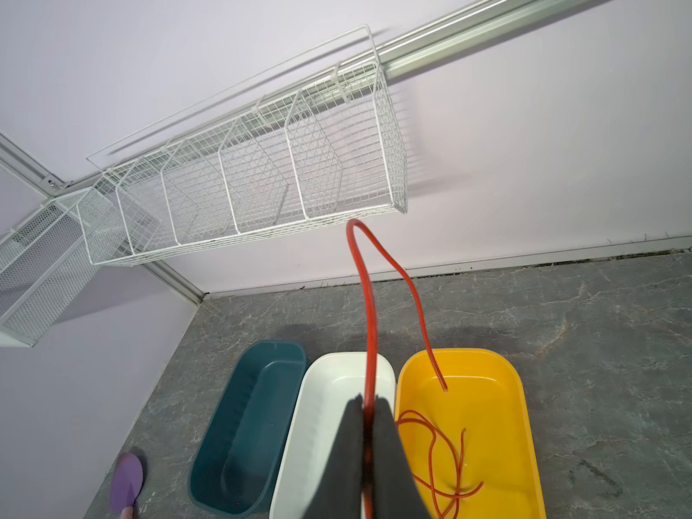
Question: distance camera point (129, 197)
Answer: 623 mm

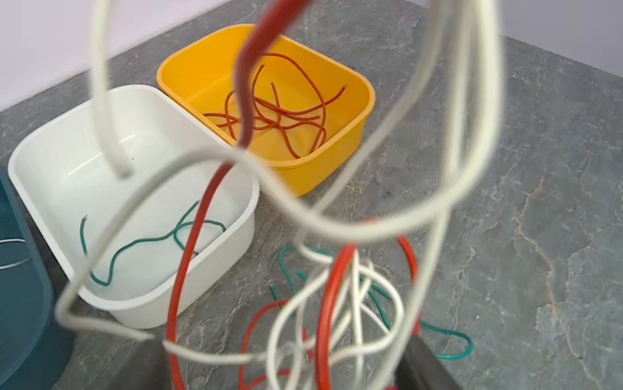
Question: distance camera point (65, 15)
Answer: 528 mm

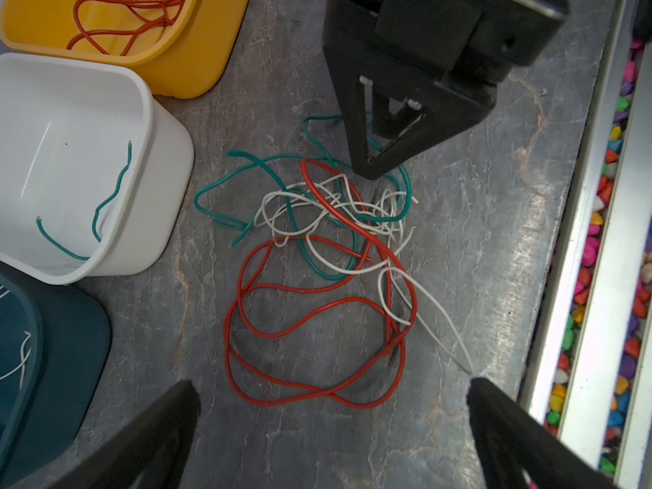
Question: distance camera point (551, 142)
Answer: 187 mm

